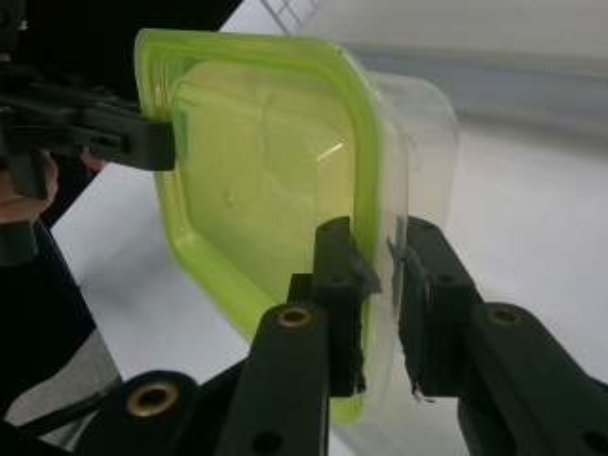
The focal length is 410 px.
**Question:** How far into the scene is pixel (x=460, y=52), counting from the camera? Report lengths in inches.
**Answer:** 9.9

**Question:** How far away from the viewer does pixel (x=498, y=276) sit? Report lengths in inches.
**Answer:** 7.2

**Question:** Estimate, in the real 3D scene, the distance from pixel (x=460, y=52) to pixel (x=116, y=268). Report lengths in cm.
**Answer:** 32.9

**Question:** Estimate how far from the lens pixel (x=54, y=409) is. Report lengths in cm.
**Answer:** 155.3

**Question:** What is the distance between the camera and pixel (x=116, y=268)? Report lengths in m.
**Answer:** 0.382

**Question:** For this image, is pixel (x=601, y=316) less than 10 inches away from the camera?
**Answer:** yes

